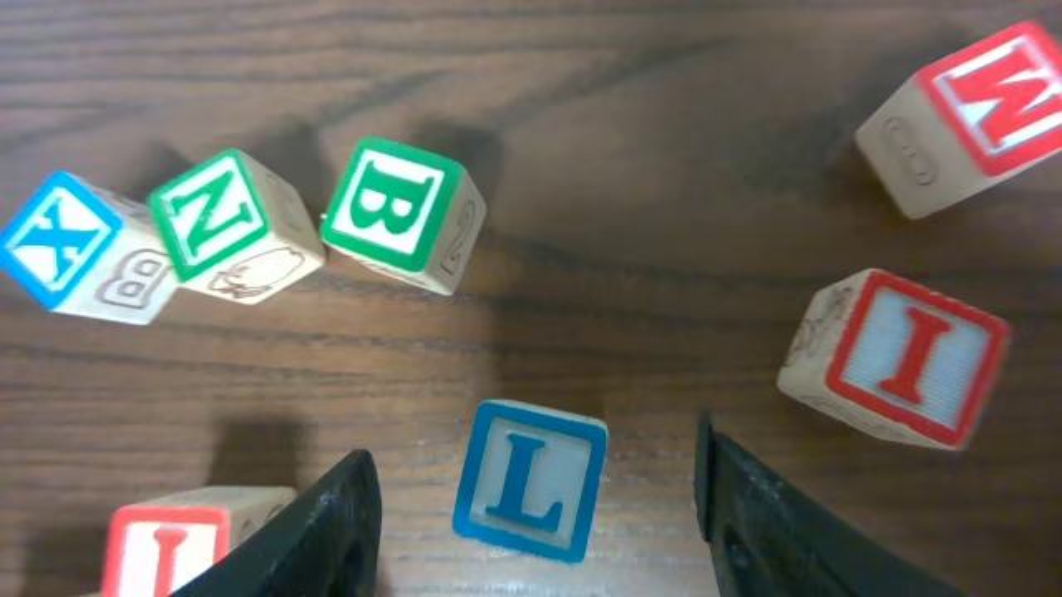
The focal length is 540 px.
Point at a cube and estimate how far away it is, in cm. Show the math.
Location: (407, 209)
Endpoints: (338, 186), (474, 239)
Apparent span = sqrt((474 - 338)**2 + (239 - 186)**2) = 146 px
Physical span ~ 3.9 cm
Distance from the camera = focal length * physical span / apparent span = 540 * 3.9 / 146 = 14.4 cm
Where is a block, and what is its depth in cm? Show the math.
Location: (964, 130)
Endpoints: (940, 60), (1001, 181)
Apparent span = sqrt((1001 - 940)**2 + (181 - 60)**2) = 136 px
Physical span ~ 3.1 cm
Distance from the camera = focal length * physical span / apparent span = 540 * 3.1 / 136 = 12.3 cm
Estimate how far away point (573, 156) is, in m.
0.164
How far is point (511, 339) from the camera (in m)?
0.155
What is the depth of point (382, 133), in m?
0.174
